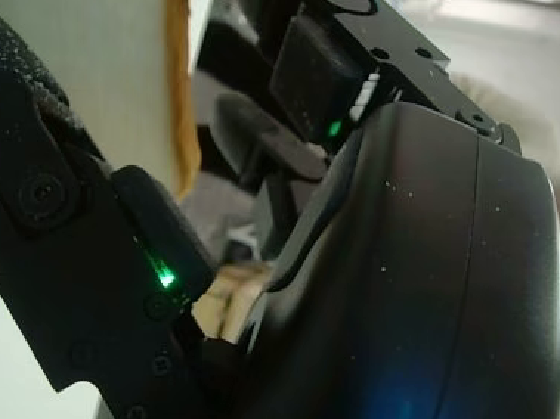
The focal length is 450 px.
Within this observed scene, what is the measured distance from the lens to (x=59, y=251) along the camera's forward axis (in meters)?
0.065

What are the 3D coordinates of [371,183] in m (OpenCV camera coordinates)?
(0.013, -0.004, 0.065)

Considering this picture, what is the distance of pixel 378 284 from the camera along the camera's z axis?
0.189 feet

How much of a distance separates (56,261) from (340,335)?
0.043 metres

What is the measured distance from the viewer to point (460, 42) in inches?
164.84

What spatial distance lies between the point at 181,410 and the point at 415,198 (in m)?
0.046

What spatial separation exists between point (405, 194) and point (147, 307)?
0.041 m

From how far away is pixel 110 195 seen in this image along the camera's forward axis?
0.067 m

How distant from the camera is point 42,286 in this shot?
64mm

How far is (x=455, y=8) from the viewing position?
4.187m

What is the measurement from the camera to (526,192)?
73mm

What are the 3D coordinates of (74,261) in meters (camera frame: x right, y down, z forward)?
(-0.031, 0.008, 0.065)

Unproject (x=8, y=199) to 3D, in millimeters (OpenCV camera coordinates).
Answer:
(-41, -1, 64)

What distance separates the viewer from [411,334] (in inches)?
2.21

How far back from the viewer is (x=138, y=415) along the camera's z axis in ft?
0.211

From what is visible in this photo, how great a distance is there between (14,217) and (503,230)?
7.2 cm

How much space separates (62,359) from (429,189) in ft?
0.195
